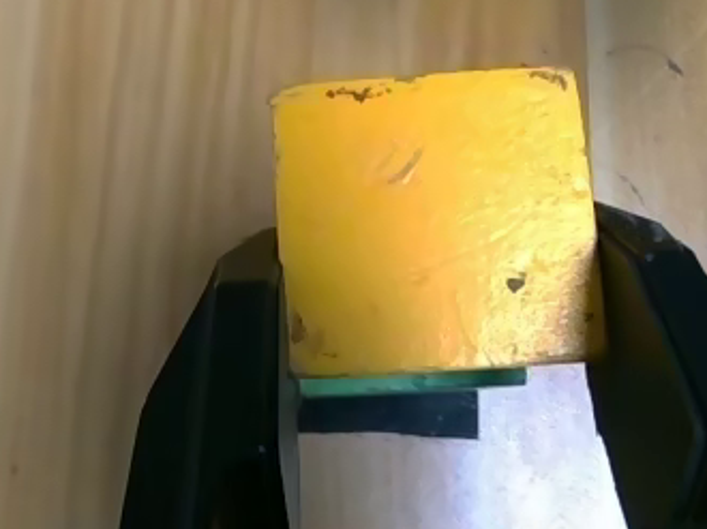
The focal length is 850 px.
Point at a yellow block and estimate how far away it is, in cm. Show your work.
Position in the image: (435, 208)
Edges: (278, 235), (592, 211)
Apparent size = √((592 − 278)² + (235 − 211)²) = 315 px
Actual size ≈ 4.1 cm
Depth = focal length × actual size / apparent size = 850 × 4.1 / 315 = 11.1 cm
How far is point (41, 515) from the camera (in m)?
0.22
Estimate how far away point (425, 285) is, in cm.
10.8
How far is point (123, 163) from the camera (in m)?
0.24
